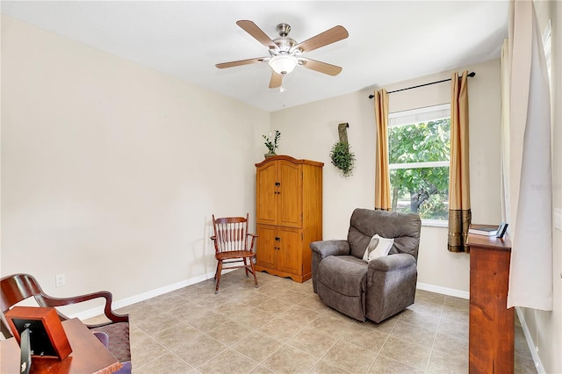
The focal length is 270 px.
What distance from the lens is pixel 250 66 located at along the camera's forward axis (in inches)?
123

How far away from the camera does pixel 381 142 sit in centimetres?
355

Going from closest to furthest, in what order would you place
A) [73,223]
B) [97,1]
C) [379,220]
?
1. [97,1]
2. [73,223]
3. [379,220]

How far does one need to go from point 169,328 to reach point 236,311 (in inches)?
25.6

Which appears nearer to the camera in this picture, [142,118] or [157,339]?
[157,339]

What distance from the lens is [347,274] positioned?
256 cm

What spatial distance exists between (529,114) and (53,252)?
12.3 ft

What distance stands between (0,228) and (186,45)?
2.28 metres

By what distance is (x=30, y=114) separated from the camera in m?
2.36

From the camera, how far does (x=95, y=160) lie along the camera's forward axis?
274 centimetres

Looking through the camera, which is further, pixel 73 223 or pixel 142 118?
pixel 142 118

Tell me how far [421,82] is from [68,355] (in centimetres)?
400

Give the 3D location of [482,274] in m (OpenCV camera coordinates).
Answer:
(1.26, 0.55, 1.68)

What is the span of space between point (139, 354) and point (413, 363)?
2.05 m

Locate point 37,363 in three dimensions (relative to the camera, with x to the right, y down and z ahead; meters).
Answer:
(-0.73, 0.53, 0.80)

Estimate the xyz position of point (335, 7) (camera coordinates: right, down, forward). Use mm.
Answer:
(437, -1429, 2137)

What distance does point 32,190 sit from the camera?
7.75ft

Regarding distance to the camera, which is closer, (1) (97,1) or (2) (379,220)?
(1) (97,1)

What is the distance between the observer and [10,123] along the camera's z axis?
7.39 feet

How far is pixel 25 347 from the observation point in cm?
73

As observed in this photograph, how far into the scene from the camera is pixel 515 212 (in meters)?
1.54

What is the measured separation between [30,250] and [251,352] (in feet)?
6.92

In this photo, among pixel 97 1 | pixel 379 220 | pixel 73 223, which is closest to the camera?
pixel 97 1
